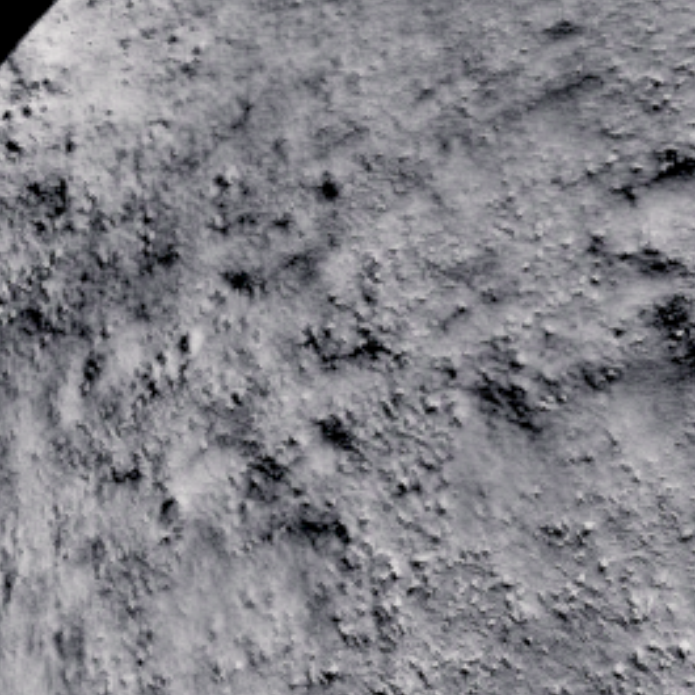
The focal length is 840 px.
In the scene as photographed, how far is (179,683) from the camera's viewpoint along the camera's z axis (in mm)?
9656

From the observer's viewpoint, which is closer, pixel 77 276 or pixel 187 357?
pixel 187 357

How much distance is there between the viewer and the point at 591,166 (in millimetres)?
8830

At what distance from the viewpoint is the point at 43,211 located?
19.3m

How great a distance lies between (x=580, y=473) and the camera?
24.0 ft

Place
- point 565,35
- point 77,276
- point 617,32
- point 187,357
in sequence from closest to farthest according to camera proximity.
point 617,32
point 565,35
point 187,357
point 77,276

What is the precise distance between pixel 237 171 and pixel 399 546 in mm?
8237

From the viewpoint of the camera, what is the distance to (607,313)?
25.7 feet

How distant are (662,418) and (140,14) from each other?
1918 centimetres

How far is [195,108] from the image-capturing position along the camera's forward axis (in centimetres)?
1693

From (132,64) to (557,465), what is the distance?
1664 centimetres

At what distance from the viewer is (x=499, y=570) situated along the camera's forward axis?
7502 millimetres

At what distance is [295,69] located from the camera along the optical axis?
48.8 ft

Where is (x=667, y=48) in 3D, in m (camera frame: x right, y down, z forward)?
(3.59, -3.36, 8.77)

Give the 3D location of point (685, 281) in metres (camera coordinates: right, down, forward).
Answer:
(3.10, -0.61, 7.36)

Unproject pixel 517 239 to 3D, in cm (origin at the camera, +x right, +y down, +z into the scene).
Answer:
(192, -123, 915)

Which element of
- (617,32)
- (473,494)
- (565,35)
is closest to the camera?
(473,494)

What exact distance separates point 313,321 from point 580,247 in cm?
396

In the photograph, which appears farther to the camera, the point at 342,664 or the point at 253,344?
the point at 253,344

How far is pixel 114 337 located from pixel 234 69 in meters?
5.92

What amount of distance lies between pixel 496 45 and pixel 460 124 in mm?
1324

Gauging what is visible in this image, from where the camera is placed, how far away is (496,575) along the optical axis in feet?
24.6

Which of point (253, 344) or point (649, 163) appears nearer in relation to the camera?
point (649, 163)
